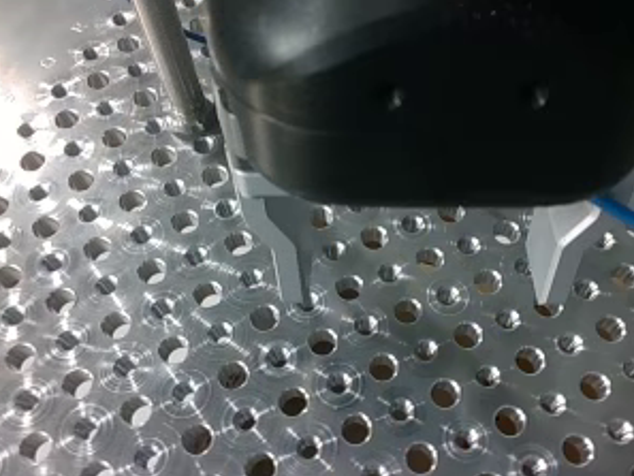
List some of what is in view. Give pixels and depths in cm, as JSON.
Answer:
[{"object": "slim grey metal post", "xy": [167, 58], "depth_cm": 21.2}]

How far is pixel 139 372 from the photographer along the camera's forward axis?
0.20 meters

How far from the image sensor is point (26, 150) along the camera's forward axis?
0.24 m

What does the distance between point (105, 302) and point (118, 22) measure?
12.1 centimetres

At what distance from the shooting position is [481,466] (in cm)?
17.9

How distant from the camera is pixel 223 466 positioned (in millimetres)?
184

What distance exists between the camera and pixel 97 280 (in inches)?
8.43

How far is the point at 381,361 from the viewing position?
0.643ft

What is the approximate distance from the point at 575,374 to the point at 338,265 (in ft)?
0.27

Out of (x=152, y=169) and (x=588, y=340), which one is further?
(x=152, y=169)

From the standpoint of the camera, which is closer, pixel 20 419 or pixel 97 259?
pixel 20 419

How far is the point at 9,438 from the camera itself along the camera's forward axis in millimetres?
192

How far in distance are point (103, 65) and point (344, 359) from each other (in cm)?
14.9

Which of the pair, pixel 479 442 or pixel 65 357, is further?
pixel 65 357

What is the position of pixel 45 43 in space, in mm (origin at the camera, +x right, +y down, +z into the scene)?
(-104, -75, 264)

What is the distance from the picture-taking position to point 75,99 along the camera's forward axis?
0.25m

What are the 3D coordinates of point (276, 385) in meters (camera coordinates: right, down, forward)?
(-0.012, 0.044, 0.194)

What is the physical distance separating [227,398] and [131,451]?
0.097ft
